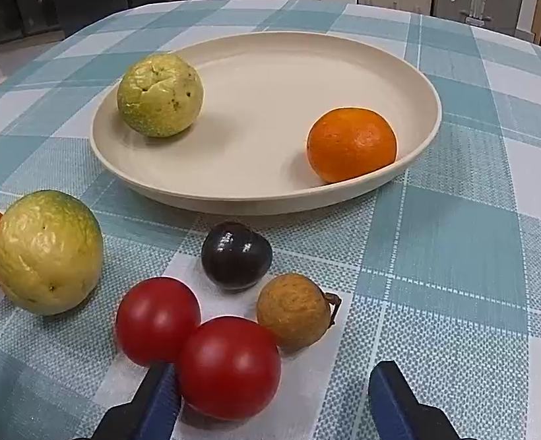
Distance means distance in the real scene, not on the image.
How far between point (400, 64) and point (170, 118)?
5.77 inches

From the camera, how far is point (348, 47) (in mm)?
268

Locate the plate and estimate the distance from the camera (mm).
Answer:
[414, 93], 224 mm

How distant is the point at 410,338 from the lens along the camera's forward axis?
0.14m

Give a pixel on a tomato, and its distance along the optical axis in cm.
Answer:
[229,367], 10.3 cm

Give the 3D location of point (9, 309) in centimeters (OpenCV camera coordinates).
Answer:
(-11.9, 3.7, 15.3)

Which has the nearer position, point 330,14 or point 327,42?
point 327,42

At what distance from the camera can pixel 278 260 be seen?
6.45 inches

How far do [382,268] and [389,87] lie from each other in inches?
5.52

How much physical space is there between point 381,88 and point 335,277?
0.15 metres

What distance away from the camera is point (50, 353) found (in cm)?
13.8

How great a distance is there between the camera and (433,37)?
357mm

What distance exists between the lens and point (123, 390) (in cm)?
12.6

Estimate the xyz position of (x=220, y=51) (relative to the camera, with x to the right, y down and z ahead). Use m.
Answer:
(-0.037, -0.128, 0.284)

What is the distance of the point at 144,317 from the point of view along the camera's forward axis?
4.65 inches

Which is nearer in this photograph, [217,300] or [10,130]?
[217,300]

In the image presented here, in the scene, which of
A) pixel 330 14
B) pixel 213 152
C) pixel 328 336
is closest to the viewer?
pixel 328 336

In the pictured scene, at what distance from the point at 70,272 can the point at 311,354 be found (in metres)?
0.09

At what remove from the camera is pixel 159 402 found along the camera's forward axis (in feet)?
0.30
